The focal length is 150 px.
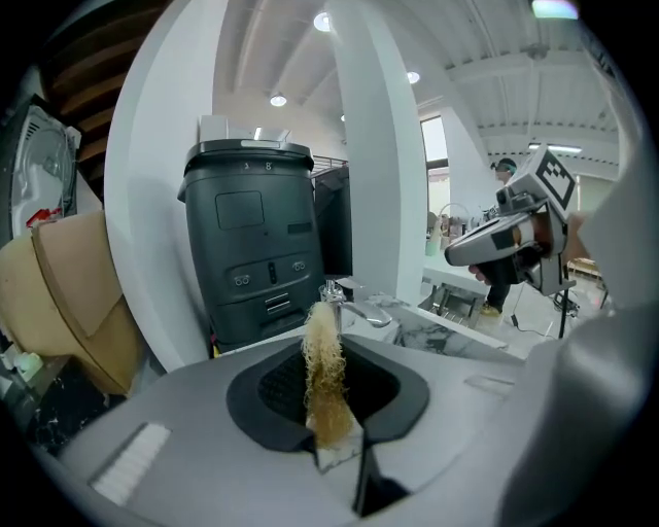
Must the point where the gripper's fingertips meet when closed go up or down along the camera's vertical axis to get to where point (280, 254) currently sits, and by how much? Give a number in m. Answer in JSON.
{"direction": "up", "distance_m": 0.077}

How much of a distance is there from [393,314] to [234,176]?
66.2cm

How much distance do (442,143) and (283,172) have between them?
648.0 cm

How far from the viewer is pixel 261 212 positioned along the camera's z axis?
0.514m

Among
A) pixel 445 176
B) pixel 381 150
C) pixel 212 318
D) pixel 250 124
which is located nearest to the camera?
pixel 381 150

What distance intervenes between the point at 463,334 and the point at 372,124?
26.42 inches

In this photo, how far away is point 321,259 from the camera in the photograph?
2.500 feet

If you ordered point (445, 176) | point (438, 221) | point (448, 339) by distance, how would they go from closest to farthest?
point (448, 339) < point (438, 221) < point (445, 176)

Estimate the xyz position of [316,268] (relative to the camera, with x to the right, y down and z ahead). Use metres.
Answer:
(-0.043, 0.033, 0.714)

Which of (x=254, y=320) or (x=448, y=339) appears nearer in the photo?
(x=448, y=339)

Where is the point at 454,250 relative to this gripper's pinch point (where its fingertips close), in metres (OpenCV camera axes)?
(0.135, -0.065, 0.034)

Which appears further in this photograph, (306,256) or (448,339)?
(306,256)

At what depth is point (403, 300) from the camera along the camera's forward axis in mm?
564

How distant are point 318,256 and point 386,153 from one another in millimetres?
501

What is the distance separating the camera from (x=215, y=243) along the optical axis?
453 millimetres

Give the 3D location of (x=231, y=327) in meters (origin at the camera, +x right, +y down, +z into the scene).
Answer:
(-0.368, 0.261, 0.523)

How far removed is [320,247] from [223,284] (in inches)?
17.75

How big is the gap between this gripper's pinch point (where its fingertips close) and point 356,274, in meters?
0.598

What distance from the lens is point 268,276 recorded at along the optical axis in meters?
0.571

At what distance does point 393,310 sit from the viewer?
398mm

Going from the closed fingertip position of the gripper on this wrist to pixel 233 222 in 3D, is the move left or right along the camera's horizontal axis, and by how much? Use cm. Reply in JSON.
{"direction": "left", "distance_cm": 31.9}

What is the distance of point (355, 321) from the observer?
1.268ft

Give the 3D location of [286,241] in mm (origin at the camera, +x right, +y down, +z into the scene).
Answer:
(-153, -76, 592)

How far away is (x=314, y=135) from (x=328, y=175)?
4.622 metres

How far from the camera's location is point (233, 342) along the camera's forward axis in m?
0.542

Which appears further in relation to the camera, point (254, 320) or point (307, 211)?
point (307, 211)

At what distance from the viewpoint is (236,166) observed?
0.438 meters
